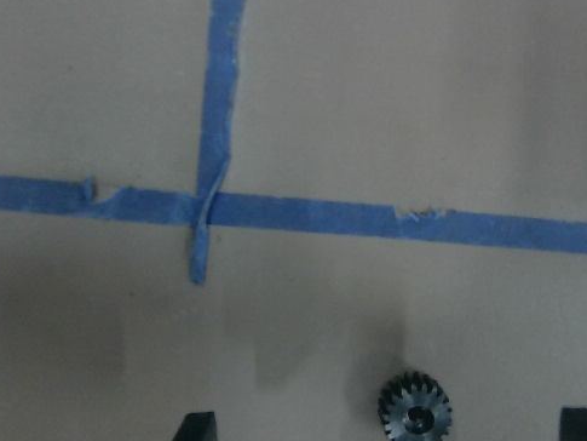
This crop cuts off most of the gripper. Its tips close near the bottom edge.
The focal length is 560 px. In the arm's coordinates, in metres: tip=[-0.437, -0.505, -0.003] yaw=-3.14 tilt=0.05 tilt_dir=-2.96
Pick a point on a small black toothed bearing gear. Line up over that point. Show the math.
Small black toothed bearing gear: pixel (415, 413)
Where the gripper would land: (382, 416)
Error right in the image ≈ 0.010 m
Error up in the image ≈ -0.001 m
Image right, in the arm's axes = (cos(yaw), sin(yaw)) = (cos(-3.14), sin(-3.14)) = (-1.000, -0.002)
Image up, in the arm's axes = (-sin(yaw), cos(yaw)) = (0.002, -1.000)
Move = error right × image right + error up × image up = 0.010 × (-1.000, -0.002) + (-0.001) × (0.002, -1.000) = (-0.010, 0.001) m
New position = tip + move = (-0.437, -0.505) + (-0.010, 0.001) = (-0.447, -0.504) m
Length of the move = √((-0.010)² + 0.001²) = 0.010 m
Lined up to begin with (within 0.02 m)? 0.010 < 0.02, so yes
